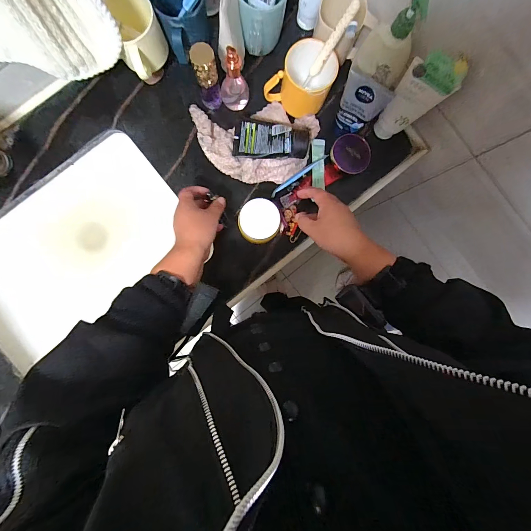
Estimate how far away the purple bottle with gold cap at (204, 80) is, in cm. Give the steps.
Edge pixels: (198, 42), (215, 110)
Physical size across the view ~ 11.6 cm
Size in the image = sqrt((215 - 198)**2 + (110 - 42)**2) = 70 px
Focal length ~ 290 px
Depth = focal length * physical size / size in the image = 290 * 11.6 / 70 = 48.1 cm
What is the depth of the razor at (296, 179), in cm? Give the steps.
Edge pixels: (271, 195), (327, 155)
Physical size across the view ~ 12.7 cm
Size in the image = sqrt((327 - 271)**2 + (195 - 155)**2) = 69 px
Depth = focal length * physical size / size in the image = 290 * 12.7 / 69 = 53.4 cm
